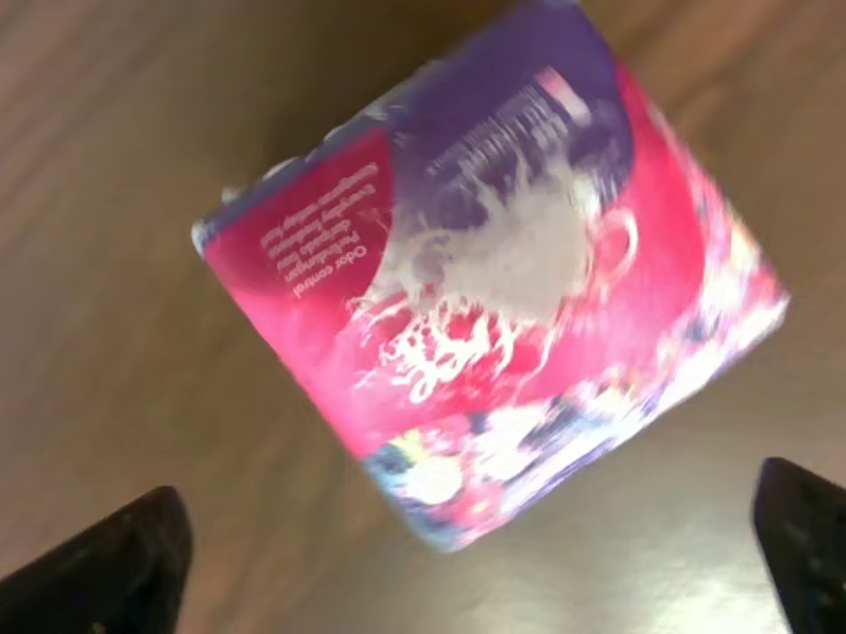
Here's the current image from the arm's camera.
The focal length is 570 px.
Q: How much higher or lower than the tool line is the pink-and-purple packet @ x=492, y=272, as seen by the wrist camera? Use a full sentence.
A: In the wrist view, the vertical jog that puts the tool tip in line with the pink-and-purple packet @ x=492, y=272 is 2.6 cm up.
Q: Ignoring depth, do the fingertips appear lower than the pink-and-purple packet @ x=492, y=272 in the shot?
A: Yes.
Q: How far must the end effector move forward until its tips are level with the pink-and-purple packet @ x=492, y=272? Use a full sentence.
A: The axial distance from the jaws to the pink-and-purple packet @ x=492, y=272 is 4.9 cm.
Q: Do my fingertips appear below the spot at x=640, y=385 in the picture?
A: Yes.
